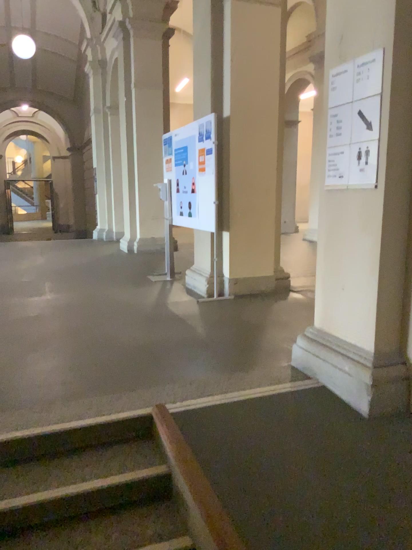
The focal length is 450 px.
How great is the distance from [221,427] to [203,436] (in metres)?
0.12

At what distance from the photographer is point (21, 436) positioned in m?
2.16

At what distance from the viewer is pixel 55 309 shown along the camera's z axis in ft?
14.8

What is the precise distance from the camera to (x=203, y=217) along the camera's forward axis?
191 inches

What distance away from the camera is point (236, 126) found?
477 centimetres

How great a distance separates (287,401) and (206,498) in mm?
966

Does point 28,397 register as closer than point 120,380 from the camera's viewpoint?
Yes

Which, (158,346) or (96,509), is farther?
(158,346)

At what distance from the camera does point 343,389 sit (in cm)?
251

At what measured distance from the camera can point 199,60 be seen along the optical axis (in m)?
4.83

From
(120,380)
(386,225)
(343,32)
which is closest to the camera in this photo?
(386,225)

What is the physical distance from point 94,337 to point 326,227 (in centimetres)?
203

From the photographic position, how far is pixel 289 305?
4684mm

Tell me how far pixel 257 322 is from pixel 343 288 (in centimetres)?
158

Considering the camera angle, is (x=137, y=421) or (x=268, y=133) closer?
(x=137, y=421)

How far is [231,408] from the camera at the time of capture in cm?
245

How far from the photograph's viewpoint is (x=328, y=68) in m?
2.59

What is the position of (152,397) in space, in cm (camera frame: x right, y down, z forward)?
(-30, 72, 256)

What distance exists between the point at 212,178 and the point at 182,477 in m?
3.41

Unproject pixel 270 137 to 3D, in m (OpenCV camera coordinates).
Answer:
(0.72, -1.44, 4.99)

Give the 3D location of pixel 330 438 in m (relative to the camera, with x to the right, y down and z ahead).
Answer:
(0.61, 0.82, 2.21)

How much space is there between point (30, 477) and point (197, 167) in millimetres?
3450

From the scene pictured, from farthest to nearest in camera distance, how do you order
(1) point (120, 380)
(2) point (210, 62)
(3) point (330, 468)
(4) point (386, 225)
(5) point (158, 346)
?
(2) point (210, 62)
(5) point (158, 346)
(1) point (120, 380)
(4) point (386, 225)
(3) point (330, 468)
